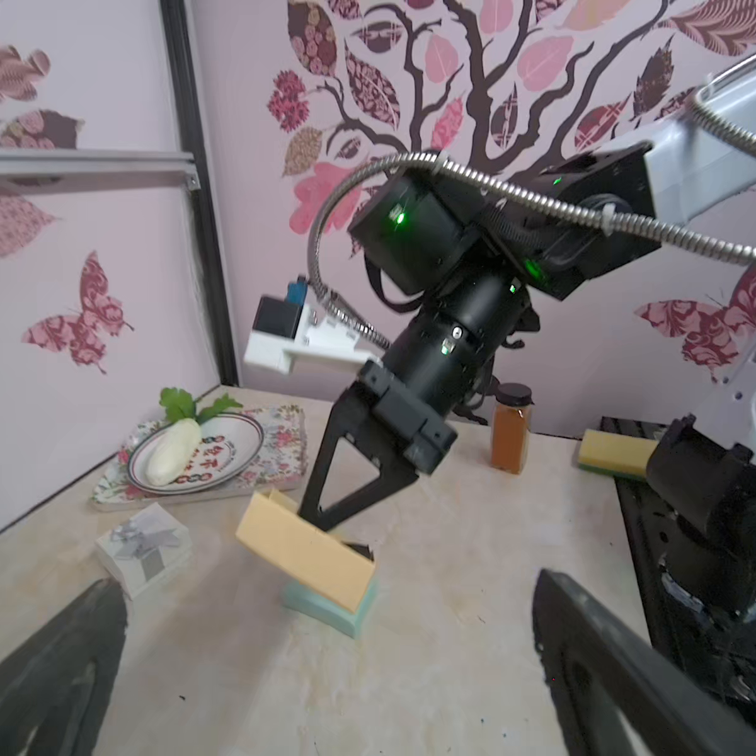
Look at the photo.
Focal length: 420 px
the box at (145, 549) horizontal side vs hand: left
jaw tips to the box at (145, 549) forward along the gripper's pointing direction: 24 cm
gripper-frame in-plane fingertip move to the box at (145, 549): left by 18 cm, then down by 27 cm
